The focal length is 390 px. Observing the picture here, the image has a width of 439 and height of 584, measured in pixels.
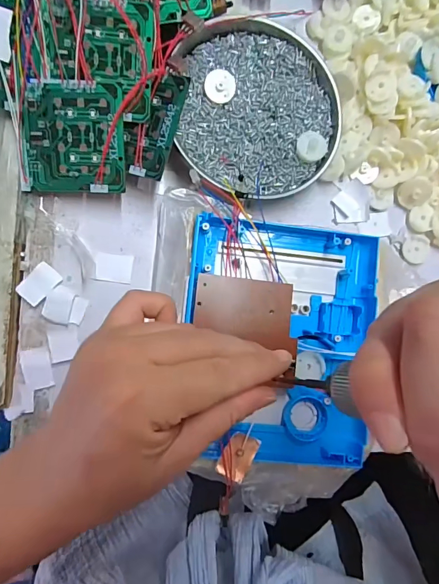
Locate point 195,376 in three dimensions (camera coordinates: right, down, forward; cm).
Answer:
(-1.0, 3.7, 16.9)

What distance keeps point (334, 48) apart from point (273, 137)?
3.69 inches

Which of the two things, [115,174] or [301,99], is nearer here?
[115,174]

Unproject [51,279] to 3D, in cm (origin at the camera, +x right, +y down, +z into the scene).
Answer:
(-12.5, -0.9, 28.9)

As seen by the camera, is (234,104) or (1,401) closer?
(1,401)

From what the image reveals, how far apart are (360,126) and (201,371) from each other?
25.7 cm

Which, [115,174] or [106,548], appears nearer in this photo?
[115,174]

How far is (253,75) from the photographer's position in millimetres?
307

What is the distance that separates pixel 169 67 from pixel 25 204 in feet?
0.47

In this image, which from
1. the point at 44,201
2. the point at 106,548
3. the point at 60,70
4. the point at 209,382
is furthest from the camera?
the point at 106,548

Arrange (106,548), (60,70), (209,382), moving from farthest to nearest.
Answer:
1. (106,548)
2. (60,70)
3. (209,382)

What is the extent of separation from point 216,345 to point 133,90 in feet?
0.61

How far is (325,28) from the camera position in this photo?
1.053ft

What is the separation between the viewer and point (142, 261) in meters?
0.30

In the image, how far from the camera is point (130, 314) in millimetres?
209

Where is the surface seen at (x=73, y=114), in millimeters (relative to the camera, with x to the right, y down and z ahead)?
(-100, -122, 267)

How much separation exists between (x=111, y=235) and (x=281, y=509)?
0.24 metres

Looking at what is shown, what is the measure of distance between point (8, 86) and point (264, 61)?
0.19 m

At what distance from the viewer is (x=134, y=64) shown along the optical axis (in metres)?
0.26

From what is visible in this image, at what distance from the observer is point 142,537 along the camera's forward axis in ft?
1.05

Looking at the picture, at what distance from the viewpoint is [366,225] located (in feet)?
1.07

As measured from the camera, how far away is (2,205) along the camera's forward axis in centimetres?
27.6

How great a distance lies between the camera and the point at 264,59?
0.31 metres
